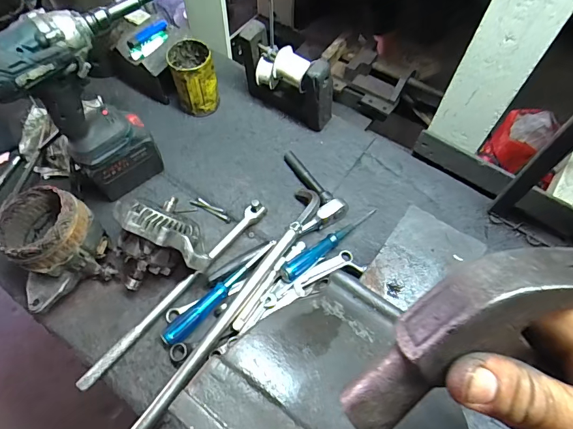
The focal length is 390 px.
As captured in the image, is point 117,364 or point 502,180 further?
point 502,180

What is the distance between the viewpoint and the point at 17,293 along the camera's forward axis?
59.3 cm

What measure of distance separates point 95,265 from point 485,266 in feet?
1.83

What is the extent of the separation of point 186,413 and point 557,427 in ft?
0.68

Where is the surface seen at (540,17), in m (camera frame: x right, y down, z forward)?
(0.364, -0.284, 0.563)

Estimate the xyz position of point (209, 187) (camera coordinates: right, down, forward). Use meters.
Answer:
(-0.132, -0.046, 0.672)

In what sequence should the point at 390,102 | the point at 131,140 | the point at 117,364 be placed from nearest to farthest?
the point at 117,364
the point at 131,140
the point at 390,102

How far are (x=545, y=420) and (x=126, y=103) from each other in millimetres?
797

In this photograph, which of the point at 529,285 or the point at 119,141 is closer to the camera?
the point at 529,285

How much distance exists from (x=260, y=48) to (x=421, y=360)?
0.63 m

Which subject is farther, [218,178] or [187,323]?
[218,178]

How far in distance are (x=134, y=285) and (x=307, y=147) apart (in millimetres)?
376

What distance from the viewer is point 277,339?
0.30 meters

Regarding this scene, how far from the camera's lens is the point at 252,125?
744 millimetres

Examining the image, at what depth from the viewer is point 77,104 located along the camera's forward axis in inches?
20.12

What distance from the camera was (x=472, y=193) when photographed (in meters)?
0.67

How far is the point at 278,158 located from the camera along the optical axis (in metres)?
0.71

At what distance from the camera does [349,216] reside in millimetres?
649

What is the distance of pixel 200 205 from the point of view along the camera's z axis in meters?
0.65

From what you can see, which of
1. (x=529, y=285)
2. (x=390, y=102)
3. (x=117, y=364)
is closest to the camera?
(x=529, y=285)

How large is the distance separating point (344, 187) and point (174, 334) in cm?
36.3

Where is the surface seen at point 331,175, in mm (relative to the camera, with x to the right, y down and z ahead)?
(80, -70, 690)

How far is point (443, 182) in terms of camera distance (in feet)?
2.23
